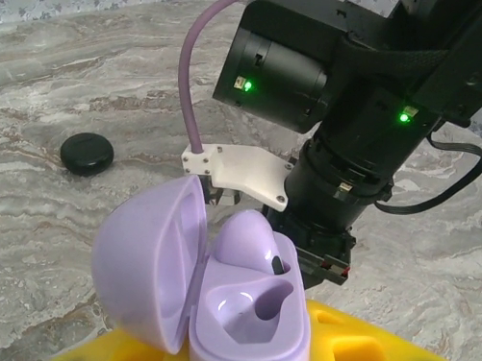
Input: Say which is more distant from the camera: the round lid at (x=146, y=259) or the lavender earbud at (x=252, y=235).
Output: The lavender earbud, it's more distant.
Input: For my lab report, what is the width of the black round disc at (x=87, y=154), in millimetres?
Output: Probably around 49 millimetres.
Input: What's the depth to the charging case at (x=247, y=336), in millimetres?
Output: It's about 66 millimetres away.
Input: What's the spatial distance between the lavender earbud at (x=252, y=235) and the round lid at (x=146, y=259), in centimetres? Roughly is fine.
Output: Approximately 3 centimetres.
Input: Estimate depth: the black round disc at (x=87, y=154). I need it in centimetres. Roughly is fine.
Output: Depth: 36 centimetres.
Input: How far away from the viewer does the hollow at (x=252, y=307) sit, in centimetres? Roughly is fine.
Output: It's roughly 7 centimetres from the lens.
